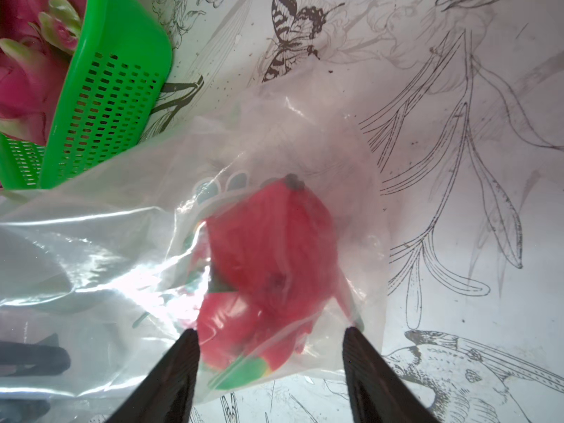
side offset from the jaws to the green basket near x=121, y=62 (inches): 5.4 left
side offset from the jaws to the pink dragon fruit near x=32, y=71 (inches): 9.6 left
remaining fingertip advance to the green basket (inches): 7.2
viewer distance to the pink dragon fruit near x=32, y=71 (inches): 9.5
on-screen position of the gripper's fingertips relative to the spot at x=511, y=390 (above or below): above
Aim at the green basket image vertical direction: up
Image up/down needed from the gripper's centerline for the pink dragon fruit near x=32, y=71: up
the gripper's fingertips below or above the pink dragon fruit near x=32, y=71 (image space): below
